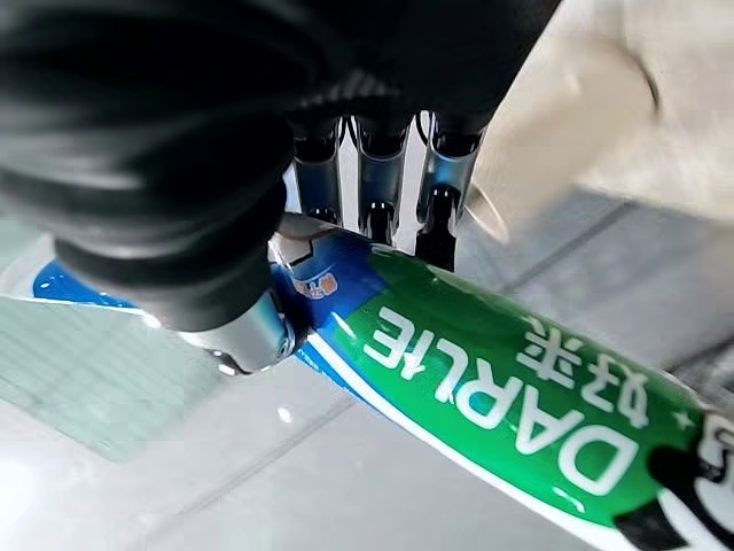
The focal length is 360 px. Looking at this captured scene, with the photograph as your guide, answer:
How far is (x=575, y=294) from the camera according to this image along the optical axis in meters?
0.619

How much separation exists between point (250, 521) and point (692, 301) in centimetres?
93.1

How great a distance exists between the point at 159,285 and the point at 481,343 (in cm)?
6.9

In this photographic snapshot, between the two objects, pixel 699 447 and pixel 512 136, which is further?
pixel 512 136

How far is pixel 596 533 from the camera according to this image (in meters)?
0.074

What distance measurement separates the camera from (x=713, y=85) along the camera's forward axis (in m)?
0.166

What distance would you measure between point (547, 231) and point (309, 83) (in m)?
0.593

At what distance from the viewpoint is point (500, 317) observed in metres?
0.093

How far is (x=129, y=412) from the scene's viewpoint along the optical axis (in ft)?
2.040

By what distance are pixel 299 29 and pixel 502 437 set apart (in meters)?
0.085

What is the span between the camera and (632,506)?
0.069 meters

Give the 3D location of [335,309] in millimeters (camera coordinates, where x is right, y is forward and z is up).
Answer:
(-3, 102, -4)

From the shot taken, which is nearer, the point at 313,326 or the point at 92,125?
the point at 92,125

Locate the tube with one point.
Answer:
[494,367]

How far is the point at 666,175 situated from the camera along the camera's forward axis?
0.790ft

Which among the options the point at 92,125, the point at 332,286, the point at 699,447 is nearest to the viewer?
the point at 92,125

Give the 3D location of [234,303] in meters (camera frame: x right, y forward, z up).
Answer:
(-0.024, 0.077, -0.002)

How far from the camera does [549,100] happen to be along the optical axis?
0.218 m
